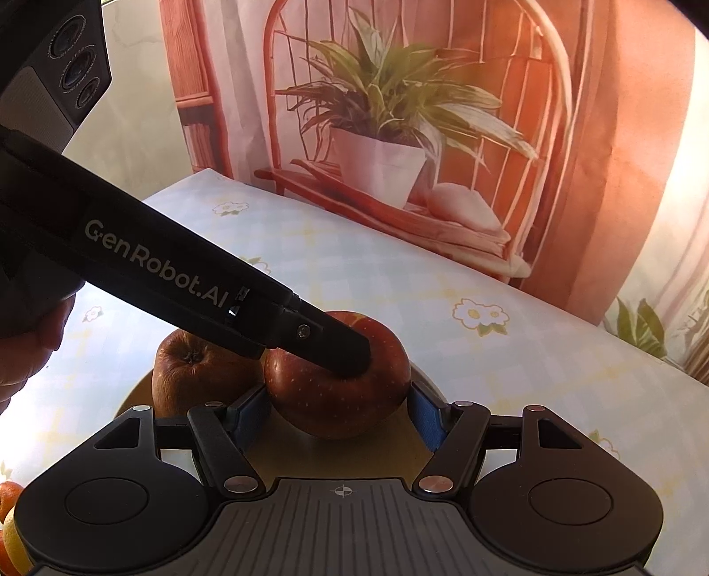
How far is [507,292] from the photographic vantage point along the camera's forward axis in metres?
0.263

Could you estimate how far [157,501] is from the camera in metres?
0.047

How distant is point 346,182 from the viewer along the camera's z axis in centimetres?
43.0

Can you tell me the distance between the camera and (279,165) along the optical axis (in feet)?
1.659

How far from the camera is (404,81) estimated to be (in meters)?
0.281

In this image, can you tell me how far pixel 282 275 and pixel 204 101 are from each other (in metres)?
0.465

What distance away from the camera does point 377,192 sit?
1.311 ft

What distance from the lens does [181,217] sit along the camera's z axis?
1.226 ft

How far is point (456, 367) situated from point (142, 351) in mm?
230

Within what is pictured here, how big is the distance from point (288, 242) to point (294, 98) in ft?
0.780

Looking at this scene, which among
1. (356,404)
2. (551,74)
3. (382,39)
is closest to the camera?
(356,404)

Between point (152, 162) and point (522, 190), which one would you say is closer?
point (522, 190)

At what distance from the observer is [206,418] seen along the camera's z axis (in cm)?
8.3

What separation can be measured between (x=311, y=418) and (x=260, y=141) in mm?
505

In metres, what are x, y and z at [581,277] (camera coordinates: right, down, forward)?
(0.268, -0.035, 0.295)

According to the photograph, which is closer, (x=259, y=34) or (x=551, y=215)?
(x=551, y=215)

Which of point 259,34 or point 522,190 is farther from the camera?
point 259,34

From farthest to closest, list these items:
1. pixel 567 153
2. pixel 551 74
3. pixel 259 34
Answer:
pixel 259 34
pixel 567 153
pixel 551 74

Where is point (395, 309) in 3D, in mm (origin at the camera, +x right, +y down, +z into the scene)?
(42, 1, 245)

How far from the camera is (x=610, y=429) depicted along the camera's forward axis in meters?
0.155

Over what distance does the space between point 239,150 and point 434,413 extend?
0.569 meters

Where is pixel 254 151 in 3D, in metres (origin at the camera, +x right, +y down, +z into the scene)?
(-0.147, -0.270, 0.512)

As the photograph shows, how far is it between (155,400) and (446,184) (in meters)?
0.334
